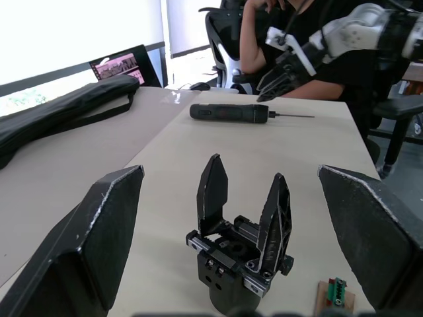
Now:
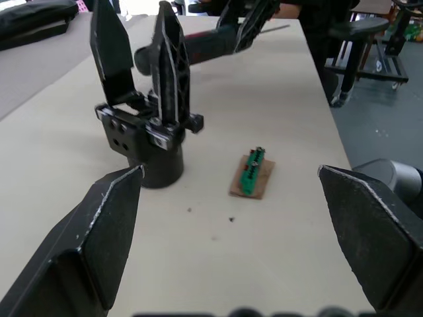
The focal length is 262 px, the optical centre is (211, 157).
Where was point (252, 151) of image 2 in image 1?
[331, 281]
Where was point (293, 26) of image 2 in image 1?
[342, 111]
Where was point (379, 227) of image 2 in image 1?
on the gripper
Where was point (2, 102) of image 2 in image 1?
[79, 189]
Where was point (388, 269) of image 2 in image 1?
on the gripper
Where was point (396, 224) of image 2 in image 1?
on the gripper
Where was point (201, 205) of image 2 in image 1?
out of view
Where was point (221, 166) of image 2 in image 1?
[298, 293]
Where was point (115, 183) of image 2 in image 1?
on the gripper
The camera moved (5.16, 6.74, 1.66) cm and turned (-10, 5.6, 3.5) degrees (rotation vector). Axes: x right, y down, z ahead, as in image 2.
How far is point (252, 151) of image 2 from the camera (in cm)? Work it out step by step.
Match in image 1: (331, 281)
Lens distortion: small
Without the rotation = (331, 281) rotated by (10, -5.6, -3.5) degrees = (300, 219)
Disparity in y = 219 - 151 = 68 px
Pixels from centre = 219 - 157 = 62 px
Depth = (focal length · move down - pixels from centre · move ahead) / disparity = (262 · 6.74 - 62 · 1.66) / 68 = (1765.88 - 102.92) / 68 = 1662.96 / 68 = 24.5 cm
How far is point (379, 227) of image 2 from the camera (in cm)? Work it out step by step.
Match in image 1: it moves with the camera, so can't triangulate
Estimated depth ≈ 6.7 cm
